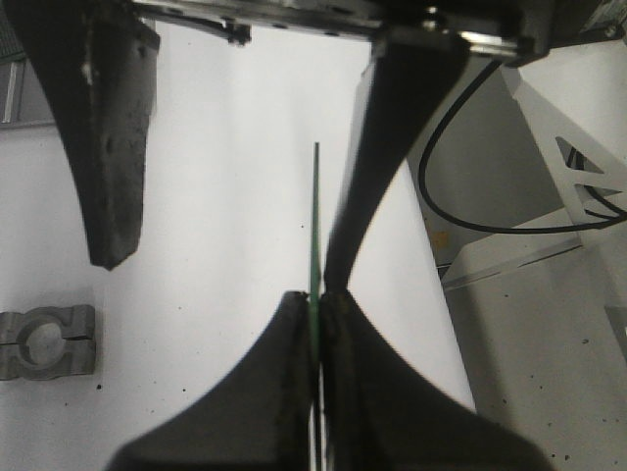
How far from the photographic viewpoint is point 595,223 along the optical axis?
0.495m

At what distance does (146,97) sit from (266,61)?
0.837 feet

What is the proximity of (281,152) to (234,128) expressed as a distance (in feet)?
0.131

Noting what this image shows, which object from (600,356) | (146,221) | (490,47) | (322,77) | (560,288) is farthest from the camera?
(560,288)

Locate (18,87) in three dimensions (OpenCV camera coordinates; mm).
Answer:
(-216, -92, 353)

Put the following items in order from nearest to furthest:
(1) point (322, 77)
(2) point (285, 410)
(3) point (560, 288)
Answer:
(2) point (285, 410) → (1) point (322, 77) → (3) point (560, 288)

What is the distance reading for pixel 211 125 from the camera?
352 millimetres

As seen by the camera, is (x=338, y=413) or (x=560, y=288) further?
(x=560, y=288)

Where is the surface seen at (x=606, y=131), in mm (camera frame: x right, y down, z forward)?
(243, -68, 403)

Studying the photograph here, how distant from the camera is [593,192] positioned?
0.480m

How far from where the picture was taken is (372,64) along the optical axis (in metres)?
0.118

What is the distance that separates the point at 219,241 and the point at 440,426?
0.264 m

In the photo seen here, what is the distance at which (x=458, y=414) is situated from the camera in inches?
2.69

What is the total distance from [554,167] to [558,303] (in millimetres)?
215

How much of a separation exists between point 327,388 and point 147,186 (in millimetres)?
266

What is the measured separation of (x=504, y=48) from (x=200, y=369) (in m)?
0.240

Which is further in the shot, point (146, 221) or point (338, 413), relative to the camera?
point (146, 221)

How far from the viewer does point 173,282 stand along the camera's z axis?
304 mm

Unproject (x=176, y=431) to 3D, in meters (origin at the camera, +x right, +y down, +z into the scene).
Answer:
(-0.017, 0.028, 0.061)

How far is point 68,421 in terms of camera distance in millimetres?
269

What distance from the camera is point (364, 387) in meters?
0.076

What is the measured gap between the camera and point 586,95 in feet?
1.307

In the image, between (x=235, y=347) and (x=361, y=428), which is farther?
(x=235, y=347)
